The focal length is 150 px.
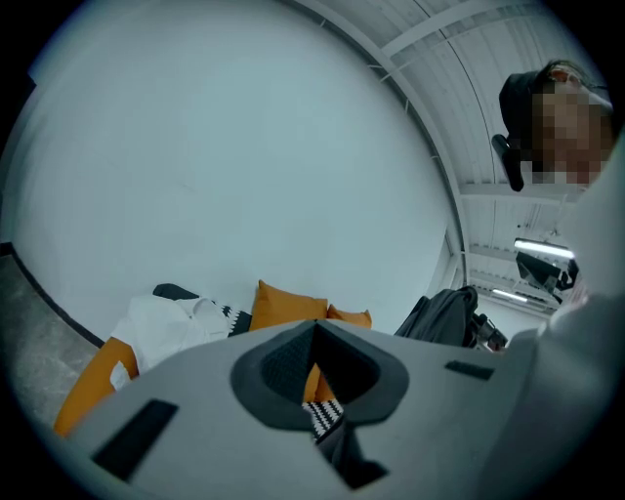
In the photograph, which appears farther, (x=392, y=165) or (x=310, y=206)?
(x=392, y=165)

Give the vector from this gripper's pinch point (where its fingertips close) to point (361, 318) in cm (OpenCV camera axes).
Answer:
(24.7, 30.0, 59.0)

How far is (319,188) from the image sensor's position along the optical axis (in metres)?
0.623

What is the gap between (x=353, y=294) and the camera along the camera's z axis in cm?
81.9

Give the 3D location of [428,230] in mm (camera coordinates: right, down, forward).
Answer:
(1116, -189, 1203)

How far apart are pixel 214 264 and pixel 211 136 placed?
46.5cm

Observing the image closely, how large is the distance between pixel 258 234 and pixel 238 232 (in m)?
0.072

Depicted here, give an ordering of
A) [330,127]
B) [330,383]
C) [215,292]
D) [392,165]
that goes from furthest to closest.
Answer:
[392,165]
[330,127]
[215,292]
[330,383]

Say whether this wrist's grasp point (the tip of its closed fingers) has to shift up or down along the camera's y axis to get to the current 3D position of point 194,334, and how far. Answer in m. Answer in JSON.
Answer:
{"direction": "down", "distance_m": 0.176}

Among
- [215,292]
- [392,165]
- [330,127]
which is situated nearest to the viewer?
[215,292]

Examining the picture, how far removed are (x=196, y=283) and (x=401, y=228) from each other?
47.69 inches

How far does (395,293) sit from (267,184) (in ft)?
3.780

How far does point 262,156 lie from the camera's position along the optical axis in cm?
48.8

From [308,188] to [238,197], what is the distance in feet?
0.923

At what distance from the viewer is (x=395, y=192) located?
2.857 ft

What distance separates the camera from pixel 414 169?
3.145 feet

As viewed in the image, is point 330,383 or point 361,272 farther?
point 361,272

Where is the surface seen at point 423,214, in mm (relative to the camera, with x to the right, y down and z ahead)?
(981, -321, 1107)

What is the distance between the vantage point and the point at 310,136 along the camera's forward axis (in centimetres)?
55.6

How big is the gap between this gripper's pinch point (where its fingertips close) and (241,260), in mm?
489

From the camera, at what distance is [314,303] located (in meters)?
0.632

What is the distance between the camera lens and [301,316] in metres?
0.562

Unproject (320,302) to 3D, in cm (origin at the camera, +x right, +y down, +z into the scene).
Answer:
(3.9, 23.9, 65.8)

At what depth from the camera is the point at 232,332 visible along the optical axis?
45.1 cm

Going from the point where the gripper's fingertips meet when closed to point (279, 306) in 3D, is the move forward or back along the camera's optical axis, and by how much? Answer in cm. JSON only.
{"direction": "forward", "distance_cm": 41.4}

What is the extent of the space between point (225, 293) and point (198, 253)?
0.580 ft

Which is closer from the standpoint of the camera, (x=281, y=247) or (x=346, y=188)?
(x=281, y=247)
